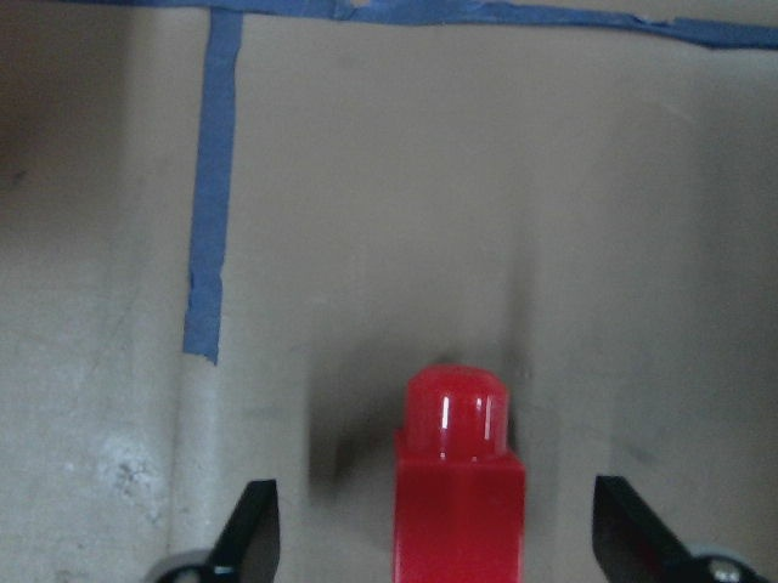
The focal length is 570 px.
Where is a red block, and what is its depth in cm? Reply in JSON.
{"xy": [460, 479], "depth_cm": 13.6}
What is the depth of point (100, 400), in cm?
16.4
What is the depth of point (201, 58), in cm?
16.4
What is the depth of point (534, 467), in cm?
16.7
